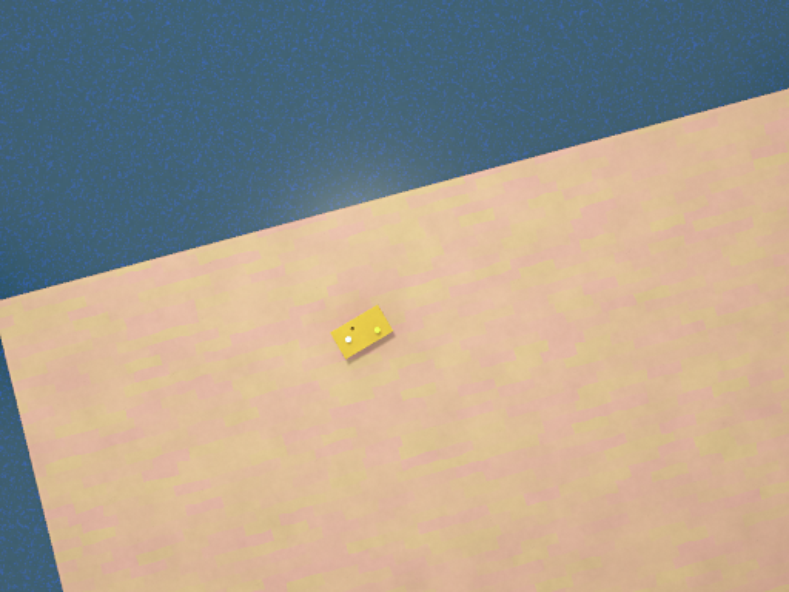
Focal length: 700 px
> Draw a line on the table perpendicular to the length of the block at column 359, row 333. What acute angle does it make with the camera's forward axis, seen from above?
31°
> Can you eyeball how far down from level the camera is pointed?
88°
